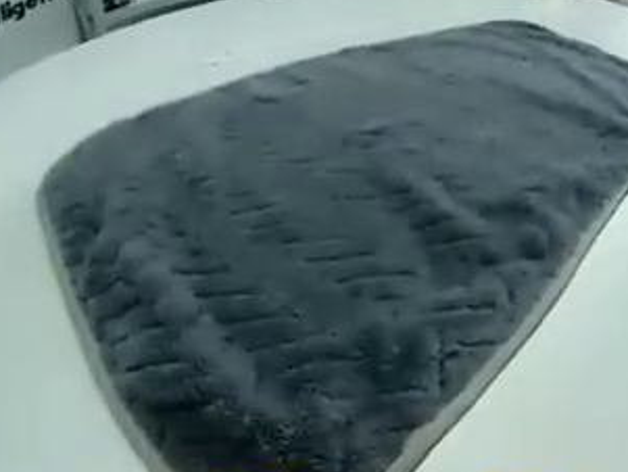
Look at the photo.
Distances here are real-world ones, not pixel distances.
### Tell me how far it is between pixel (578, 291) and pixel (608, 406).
6.0 centimeters

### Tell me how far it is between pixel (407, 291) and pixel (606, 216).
13.6 centimeters

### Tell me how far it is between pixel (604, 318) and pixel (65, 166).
35.3 centimeters

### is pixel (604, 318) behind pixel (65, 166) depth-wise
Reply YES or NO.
NO

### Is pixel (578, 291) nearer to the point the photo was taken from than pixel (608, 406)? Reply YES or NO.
NO

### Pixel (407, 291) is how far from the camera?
17.2 centimeters

